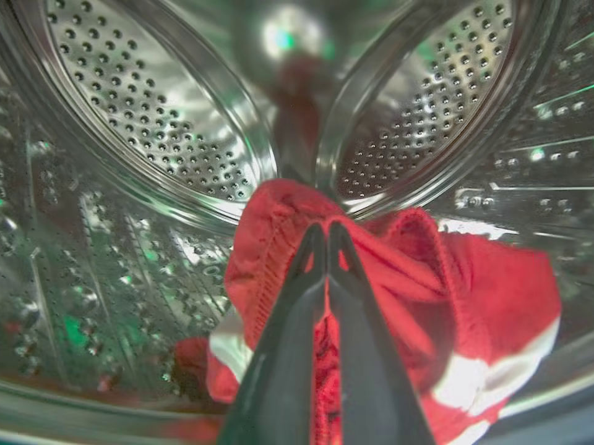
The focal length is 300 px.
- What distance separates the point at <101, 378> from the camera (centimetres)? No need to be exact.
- 18 centimetres
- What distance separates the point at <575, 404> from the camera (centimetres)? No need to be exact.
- 14 centimetres
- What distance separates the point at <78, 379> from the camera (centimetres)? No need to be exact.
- 17 centimetres
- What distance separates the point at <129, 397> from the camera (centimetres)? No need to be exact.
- 18 centimetres
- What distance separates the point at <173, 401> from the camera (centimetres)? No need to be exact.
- 20 centimetres
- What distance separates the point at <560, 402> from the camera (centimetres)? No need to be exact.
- 14 centimetres
